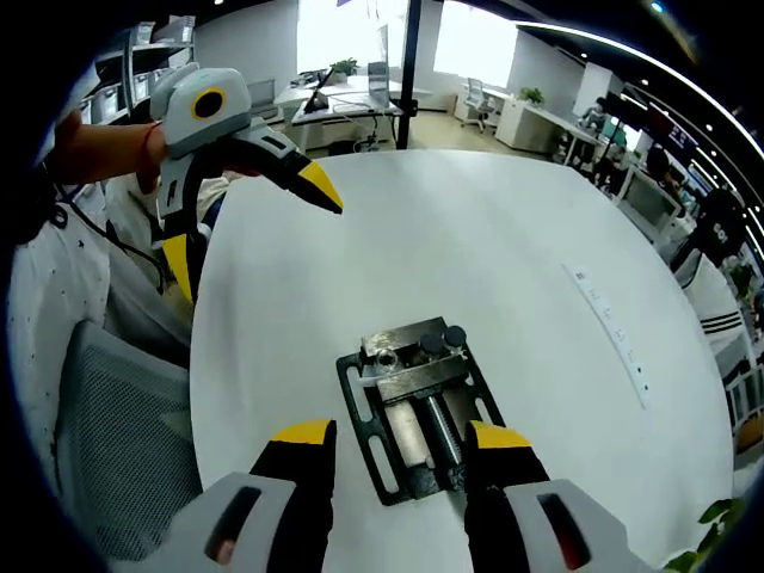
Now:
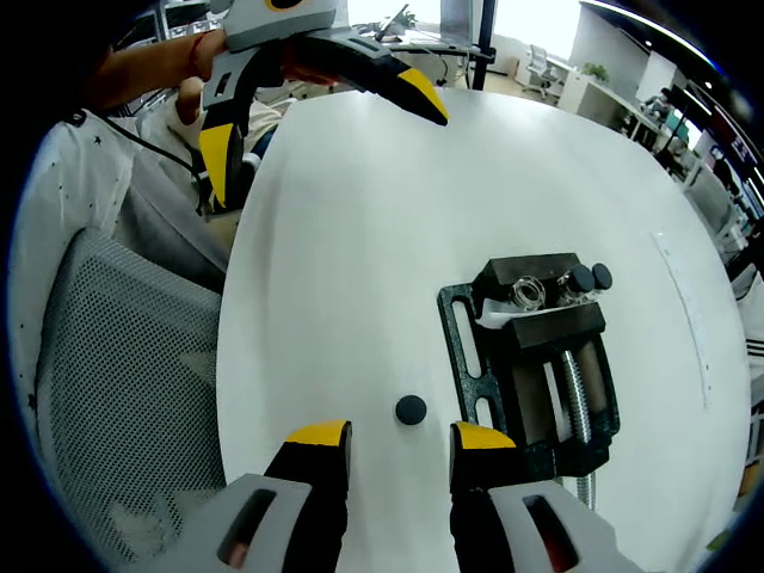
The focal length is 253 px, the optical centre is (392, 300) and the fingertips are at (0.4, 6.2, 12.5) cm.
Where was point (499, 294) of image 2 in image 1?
[370, 362]
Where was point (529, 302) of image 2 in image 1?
[388, 367]
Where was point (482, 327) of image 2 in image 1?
[364, 386]
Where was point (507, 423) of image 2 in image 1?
[393, 452]
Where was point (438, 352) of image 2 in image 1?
[342, 404]
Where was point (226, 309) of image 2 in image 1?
[193, 377]
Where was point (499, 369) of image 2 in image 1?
[381, 414]
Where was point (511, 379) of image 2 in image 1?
[387, 421]
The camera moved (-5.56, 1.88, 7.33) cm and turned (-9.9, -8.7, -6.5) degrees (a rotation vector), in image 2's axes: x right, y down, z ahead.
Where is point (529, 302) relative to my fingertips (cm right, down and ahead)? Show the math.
In image 1: (388, 367)
Lens distortion: too large to triangulate
Depth ≈ 13.1 cm
Right of the camera ≈ 7.9 cm
Down from the camera ≈ 0.1 cm
From the fingertips = (right, down, depth) − fingertips = (7.9, 0.1, 13.1) − (0.4, 6.2, 12.5) = (7.5, -6.1, 0.6) cm
Would the fingertips close on that exact spot? no
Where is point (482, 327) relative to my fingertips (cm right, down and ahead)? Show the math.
In image 1: (364, 386)
Lens distortion: small
With the camera's turn undone = (364, 386) rotated by (9.9, 8.7, 6.5) degrees = (396, 338)
Disparity in x = 396 − 482 = -86 px
Pixels from centre = 396 − 392 = 4 px
Depth = (focal length × move right − pixels from centre × move ahead) / disparity = (253 × (-5.56) − 4 × 7.33) / (-86) = (-1406.68 − 29.32) / (-86) = -1436 / (-86) = 16.7 cm
Right of the camera ≈ 6.2 cm
Down from the camera ≈ 1.9 cm
From the fingertips = (right, down, depth) − fingertips = (6.2, 1.9, 16.7) − (0.4, 6.2, 12.5) = (5.8, -4.3, 4.2) cm
Would the fingertips close on that exact spot? no
